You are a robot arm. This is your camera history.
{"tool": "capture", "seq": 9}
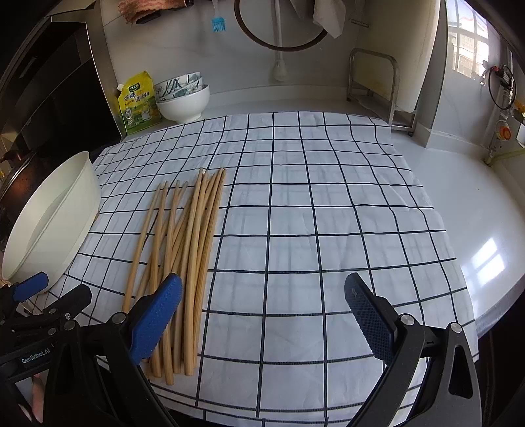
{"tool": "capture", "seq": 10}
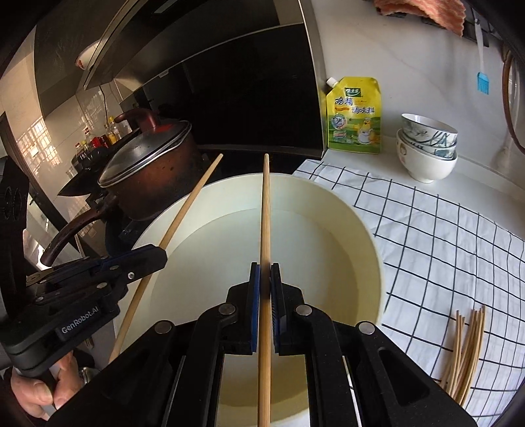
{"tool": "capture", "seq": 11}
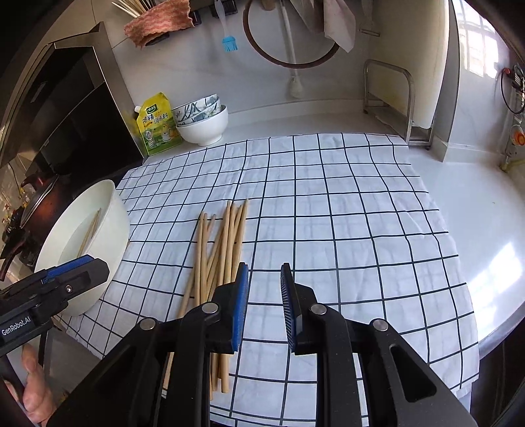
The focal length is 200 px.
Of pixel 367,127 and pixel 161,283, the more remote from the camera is pixel 367,127.
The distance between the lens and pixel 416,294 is 15.8 cm.
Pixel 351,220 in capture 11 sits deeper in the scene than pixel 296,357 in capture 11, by 8.6 cm.
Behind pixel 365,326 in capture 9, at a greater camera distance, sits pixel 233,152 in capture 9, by 22.2 cm.
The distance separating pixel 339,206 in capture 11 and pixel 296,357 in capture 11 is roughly 19.1 cm.
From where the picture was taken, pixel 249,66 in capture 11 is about 39.7 cm away.
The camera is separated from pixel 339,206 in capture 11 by 25.6 cm.
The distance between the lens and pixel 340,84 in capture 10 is 33.4 cm.
